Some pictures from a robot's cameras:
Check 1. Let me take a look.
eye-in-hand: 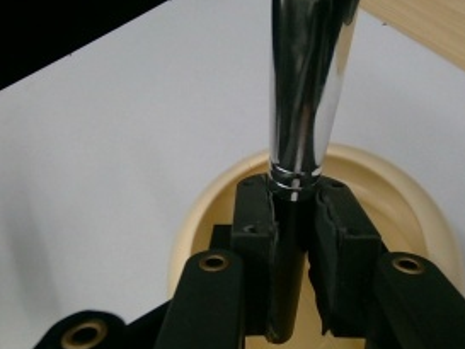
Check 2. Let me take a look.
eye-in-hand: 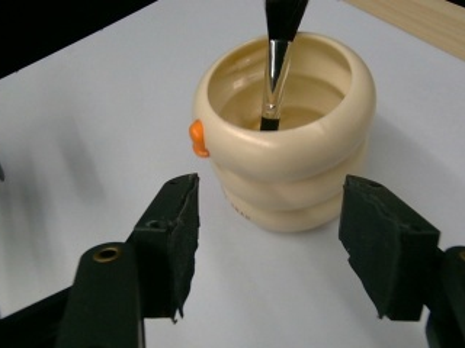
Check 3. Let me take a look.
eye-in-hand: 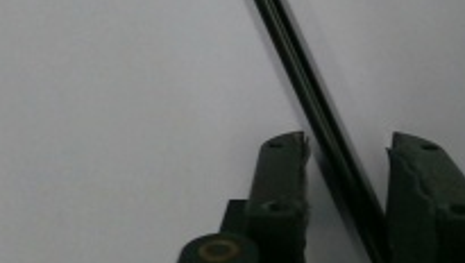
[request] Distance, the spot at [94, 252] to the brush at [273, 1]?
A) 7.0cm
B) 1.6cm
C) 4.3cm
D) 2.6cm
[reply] A
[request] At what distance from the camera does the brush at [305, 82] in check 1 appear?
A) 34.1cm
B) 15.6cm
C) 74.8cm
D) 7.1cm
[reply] D
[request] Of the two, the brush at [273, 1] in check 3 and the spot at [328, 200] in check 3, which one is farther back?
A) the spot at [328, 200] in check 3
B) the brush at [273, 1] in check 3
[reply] B
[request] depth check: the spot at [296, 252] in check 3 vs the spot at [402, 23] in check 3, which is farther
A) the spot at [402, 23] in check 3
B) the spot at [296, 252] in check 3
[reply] A
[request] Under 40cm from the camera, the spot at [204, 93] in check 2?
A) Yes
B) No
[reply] A
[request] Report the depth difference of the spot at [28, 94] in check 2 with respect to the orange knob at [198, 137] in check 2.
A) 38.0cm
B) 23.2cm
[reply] B
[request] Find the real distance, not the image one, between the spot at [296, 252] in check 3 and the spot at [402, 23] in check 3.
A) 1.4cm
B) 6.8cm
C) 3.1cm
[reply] B
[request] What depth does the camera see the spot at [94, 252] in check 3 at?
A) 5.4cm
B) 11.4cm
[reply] B
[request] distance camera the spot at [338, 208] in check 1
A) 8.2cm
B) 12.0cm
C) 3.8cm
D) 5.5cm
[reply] A
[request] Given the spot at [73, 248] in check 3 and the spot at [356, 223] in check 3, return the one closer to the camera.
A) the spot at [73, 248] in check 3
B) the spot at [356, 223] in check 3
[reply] B
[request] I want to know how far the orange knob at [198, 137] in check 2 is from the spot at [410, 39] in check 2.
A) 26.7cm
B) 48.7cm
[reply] A
